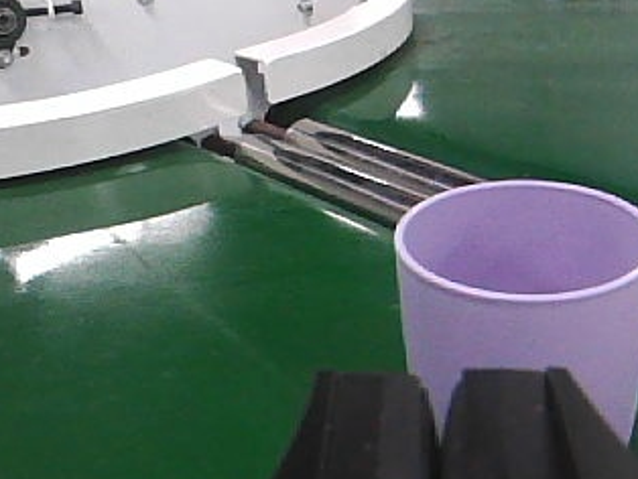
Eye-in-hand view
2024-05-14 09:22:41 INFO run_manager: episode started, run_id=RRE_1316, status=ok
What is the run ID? RRE_1316
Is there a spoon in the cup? No, none is visible.
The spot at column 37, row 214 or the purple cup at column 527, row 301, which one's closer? The purple cup at column 527, row 301, I think.
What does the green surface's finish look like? It is smooth and glossy, with bright white reflections on it.
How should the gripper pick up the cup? Grip the cup's wall gently near the rim and lift it straight up, keeping it upright.
